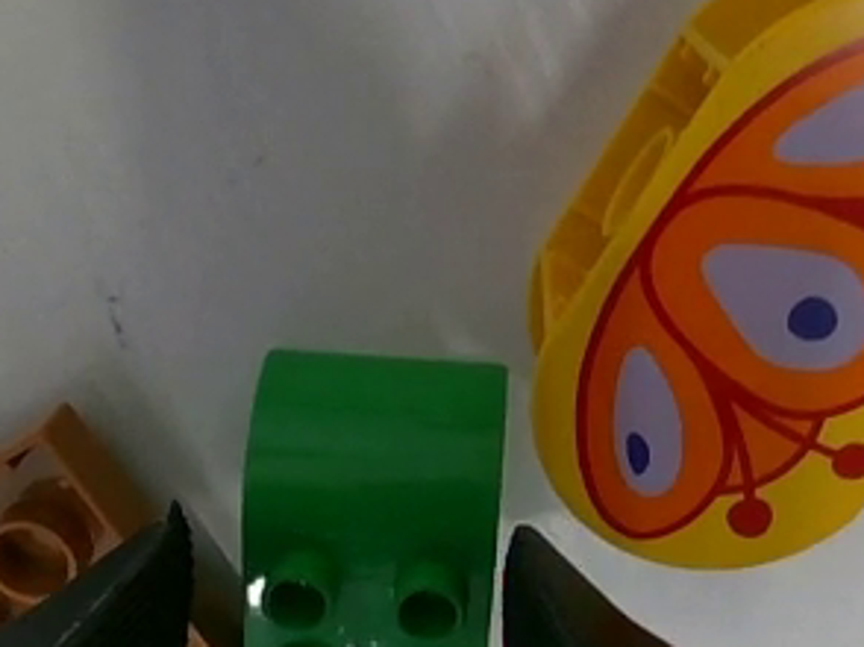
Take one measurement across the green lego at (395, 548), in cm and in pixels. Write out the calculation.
Actual size ≈ 3.0 cm
Edge pixels: (246, 539), (492, 555)
Size in the image = √((492 − 246)² + (555 − 539)²) = 247 px
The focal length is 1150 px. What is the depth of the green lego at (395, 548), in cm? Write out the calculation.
Distance = focal length × actual size / size in the image = 1150 × 3.0 / 247 = 14.0 cm
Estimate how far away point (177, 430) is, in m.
0.16
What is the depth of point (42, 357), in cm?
15.4
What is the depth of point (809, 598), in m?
0.16
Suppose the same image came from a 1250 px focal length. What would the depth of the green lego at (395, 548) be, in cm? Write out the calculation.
Distance = focal length × actual size / size in the image = 1250 × 3.0 / 247 = 15.2 cm
